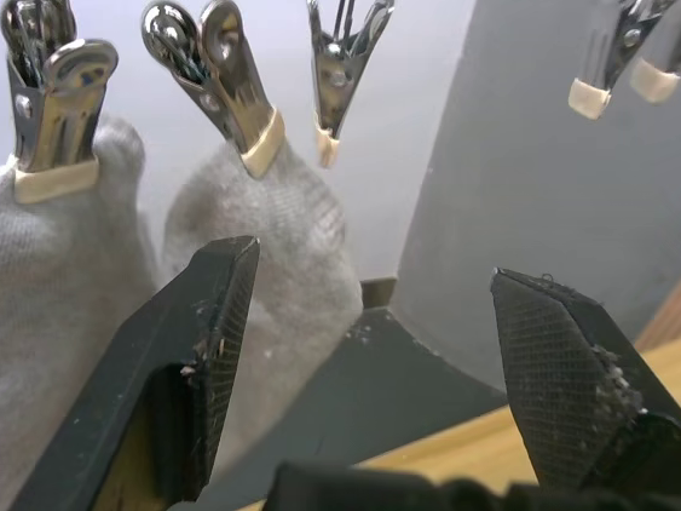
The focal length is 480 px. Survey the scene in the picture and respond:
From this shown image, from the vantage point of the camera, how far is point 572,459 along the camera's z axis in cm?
7.1

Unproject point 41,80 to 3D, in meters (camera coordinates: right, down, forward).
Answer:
(-0.073, -0.043, 0.113)

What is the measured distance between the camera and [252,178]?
0.483 feet

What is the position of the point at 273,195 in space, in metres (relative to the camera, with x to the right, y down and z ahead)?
(-0.021, -0.019, 0.149)

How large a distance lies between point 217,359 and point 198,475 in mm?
19

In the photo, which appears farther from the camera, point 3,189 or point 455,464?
point 455,464

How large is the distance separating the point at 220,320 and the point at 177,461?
21 mm

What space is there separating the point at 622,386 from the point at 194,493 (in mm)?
63

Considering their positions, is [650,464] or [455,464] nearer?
[650,464]

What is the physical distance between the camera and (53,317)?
14.7 cm

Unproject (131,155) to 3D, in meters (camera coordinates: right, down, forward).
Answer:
(-0.067, -0.032, 0.149)

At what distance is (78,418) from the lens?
0.190ft

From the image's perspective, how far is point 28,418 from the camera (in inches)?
5.70

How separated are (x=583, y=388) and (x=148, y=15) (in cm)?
12.7

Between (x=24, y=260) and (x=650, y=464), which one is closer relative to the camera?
(x=650, y=464)

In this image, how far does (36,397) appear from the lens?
14.6 cm

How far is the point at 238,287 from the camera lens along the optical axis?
82mm

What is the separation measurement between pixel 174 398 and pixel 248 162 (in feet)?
0.31

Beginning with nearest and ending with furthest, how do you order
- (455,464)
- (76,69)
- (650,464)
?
(650,464) → (76,69) → (455,464)

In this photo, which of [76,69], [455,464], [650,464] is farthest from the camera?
[455,464]

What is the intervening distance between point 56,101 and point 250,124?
1.97 inches

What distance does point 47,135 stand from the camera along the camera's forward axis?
0.399 feet

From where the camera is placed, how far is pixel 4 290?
13.0 cm
